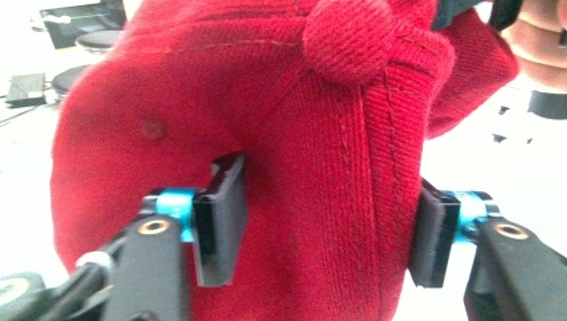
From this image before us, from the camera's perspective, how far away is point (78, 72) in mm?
1108

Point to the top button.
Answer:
(348, 40)

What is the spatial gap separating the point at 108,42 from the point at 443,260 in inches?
67.09

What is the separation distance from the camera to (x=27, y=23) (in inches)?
56.68

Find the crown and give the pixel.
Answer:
[301, 133]

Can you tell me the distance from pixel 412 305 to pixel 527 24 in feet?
0.720

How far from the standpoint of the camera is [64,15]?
62.42 inches

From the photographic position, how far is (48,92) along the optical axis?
1763mm

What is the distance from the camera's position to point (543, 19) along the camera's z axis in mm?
123

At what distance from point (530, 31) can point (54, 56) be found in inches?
80.82

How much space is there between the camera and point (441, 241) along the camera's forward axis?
0.239 ft

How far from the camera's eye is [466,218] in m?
0.073

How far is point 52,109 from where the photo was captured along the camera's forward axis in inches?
65.69

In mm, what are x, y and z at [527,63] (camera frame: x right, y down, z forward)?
(118, -47, 140)

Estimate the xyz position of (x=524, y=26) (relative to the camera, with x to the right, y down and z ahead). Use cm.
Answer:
(11.0, -6.1, 13.2)

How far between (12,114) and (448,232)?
2.187m
